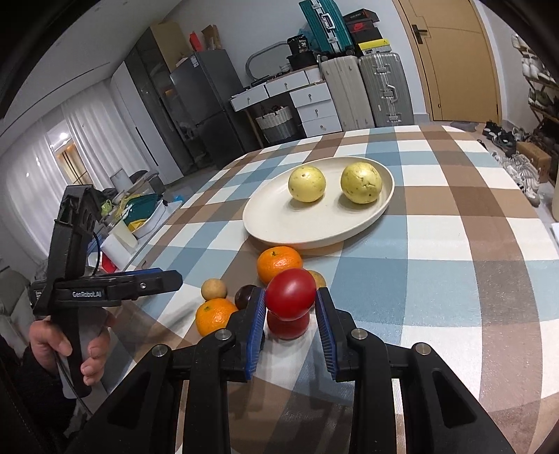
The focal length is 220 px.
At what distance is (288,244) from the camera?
0.665 ft

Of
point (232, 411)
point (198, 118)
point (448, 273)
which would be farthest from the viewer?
point (198, 118)

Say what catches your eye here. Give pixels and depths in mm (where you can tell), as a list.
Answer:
- bench [454, 244]: 159 mm
- cream plate [279, 223]: 276 mm
- red tomato [290, 294]: 111 mm
- black shoebox [361, 26]

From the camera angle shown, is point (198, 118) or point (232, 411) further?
point (198, 118)

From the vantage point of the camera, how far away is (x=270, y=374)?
0.138 m

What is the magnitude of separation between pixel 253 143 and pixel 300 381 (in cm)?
261.1

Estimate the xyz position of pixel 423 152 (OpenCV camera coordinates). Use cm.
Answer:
(23.9, -16.0, 30.4)

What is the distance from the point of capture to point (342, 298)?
169 millimetres

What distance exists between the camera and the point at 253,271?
0.232 meters

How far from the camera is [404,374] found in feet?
0.204

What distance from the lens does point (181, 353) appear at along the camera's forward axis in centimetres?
6.8

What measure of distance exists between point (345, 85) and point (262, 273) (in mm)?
1890

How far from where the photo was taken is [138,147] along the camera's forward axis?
2.918 m

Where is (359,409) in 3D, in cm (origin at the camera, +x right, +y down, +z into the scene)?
(1.9, 4.6, 4.3)

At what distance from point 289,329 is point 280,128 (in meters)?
2.184

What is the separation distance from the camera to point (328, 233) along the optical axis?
0.758 feet

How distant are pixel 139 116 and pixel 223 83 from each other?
184.1 cm
